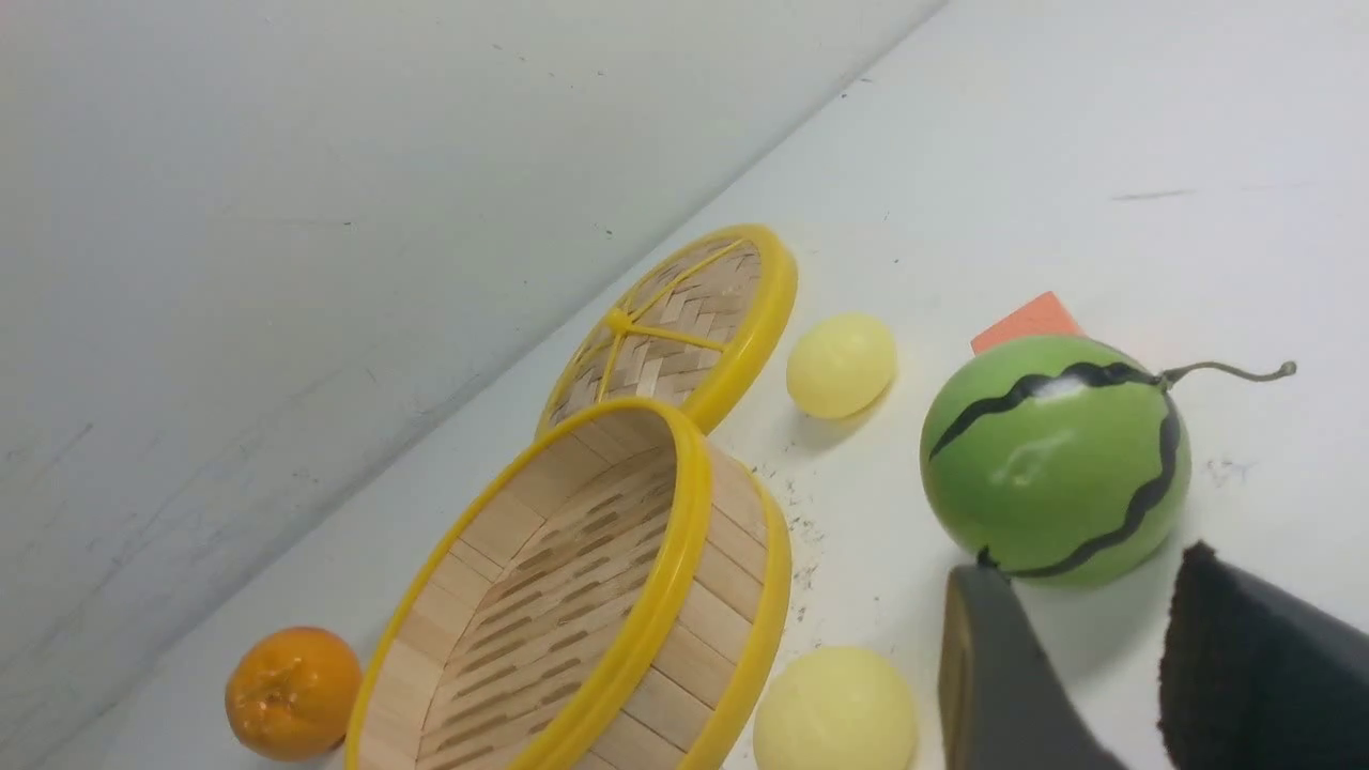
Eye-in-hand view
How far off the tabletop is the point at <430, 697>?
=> 31 millimetres
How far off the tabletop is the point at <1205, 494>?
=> 0 millimetres
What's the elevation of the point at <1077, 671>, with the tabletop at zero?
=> 0 millimetres
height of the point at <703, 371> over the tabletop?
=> 20 millimetres
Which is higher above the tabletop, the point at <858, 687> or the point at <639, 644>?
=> the point at <639, 644>
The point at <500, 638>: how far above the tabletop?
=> 27 millimetres
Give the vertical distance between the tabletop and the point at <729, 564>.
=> 35 millimetres
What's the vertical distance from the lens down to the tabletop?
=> 249 millimetres
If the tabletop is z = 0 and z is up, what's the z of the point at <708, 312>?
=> 26 millimetres
